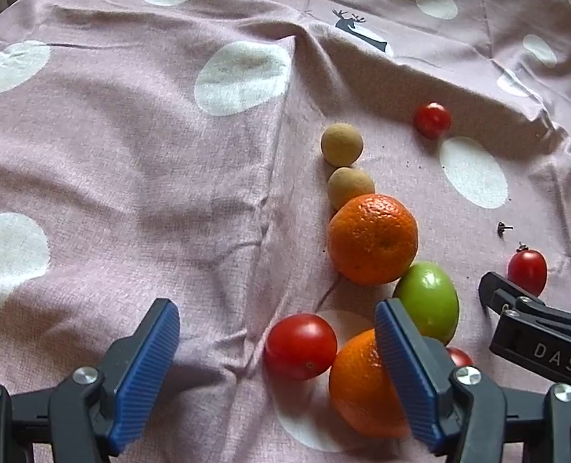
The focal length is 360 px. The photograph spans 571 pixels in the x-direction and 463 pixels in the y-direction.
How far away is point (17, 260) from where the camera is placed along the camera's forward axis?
0.448ft

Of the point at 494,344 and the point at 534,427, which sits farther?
the point at 494,344

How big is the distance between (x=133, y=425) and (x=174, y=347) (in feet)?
0.126

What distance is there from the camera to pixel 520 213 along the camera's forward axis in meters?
0.230

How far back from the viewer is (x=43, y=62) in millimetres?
203

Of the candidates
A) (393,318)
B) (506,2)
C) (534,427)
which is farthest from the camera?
(506,2)

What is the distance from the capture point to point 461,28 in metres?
0.364

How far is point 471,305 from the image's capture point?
0.587 feet

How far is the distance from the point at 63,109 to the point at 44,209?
78 millimetres

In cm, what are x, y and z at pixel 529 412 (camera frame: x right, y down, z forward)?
(5.9, 4.5, 6.3)

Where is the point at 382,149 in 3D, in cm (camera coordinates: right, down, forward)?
(6.6, -5.5, 23.0)

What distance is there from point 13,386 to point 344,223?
16.3 cm

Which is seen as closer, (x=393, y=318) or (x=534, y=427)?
(x=534, y=427)

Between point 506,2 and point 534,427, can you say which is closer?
point 534,427

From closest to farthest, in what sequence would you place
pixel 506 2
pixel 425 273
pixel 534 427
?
pixel 534 427, pixel 425 273, pixel 506 2

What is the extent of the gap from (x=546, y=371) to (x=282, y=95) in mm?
191

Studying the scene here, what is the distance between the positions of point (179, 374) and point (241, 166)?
0.096 metres

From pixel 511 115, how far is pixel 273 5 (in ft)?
0.753

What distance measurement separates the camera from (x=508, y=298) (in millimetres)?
153

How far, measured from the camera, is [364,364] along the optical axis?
11.6cm

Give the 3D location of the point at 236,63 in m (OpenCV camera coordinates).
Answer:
(-0.032, -0.108, 0.210)

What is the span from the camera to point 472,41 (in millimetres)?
359

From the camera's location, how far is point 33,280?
0.122m
